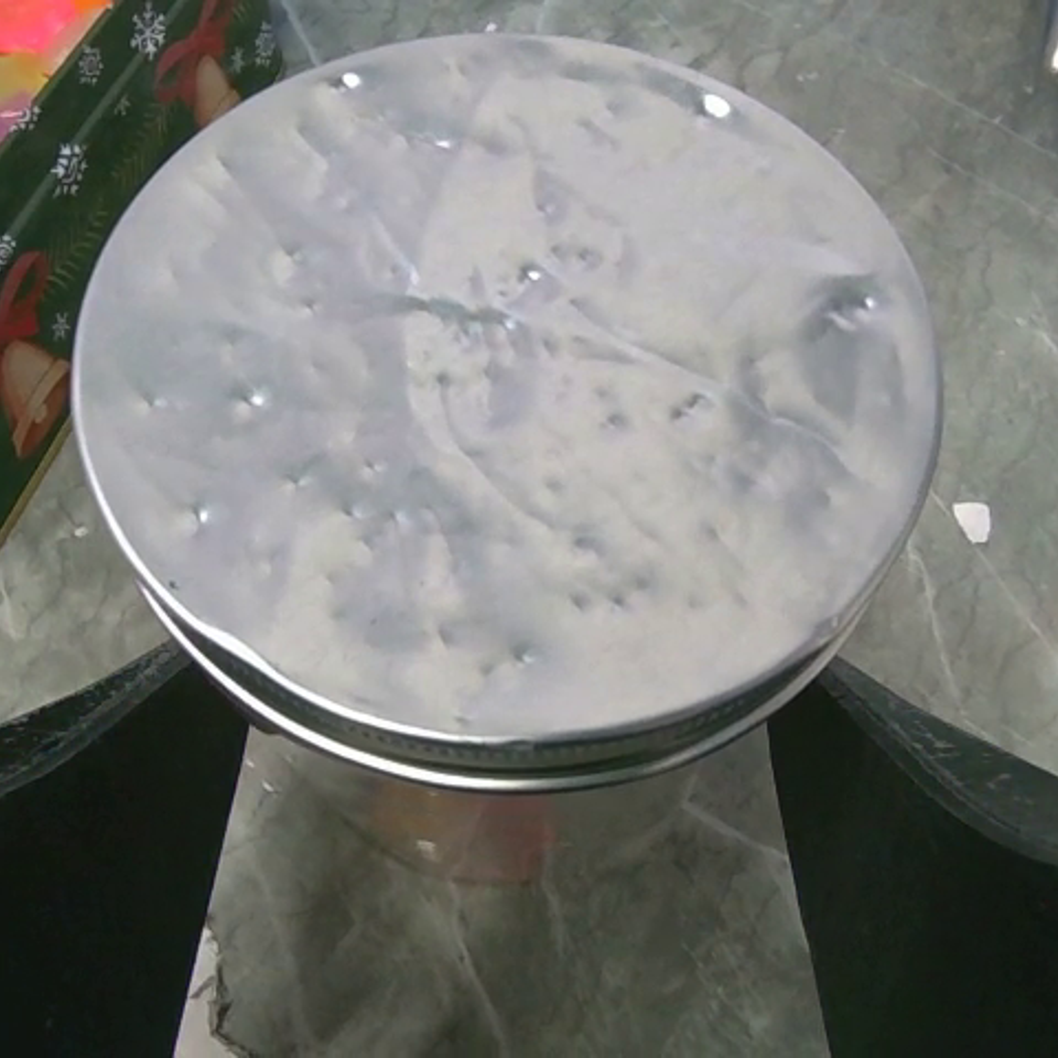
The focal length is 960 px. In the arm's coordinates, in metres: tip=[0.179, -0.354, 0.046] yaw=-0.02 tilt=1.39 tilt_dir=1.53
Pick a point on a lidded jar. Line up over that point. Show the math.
Lidded jar: at (503, 397)
Where the gripper would land: (514, 646)
Gap right in the image ≈ -0.006 m
Gap up in the image ≈ -0.003 m
Image right, in the arm's axes = (cos(yaw), sin(yaw)) = (cos(-0.02), sin(-0.02)) = (1.000, -0.020)
Image up, in the arm's axes = (-sin(yaw), cos(yaw)) = (0.020, 1.000)
Move = gap right * image right + gap up * image up = -0.006 * (1.000, -0.020) + (-0.003) * (0.020, 1.000) = (-0.006, -0.003) m
Goal = tip + move = (0.179, -0.354) + (-0.006, -0.003) = (0.173, -0.357) m
Distance to move = sqrt((-0.006)^2 + (-0.003)^2) = 0.007 m
Lined up before moving (within 0.02 m)? 0.007 < 0.02, so yes
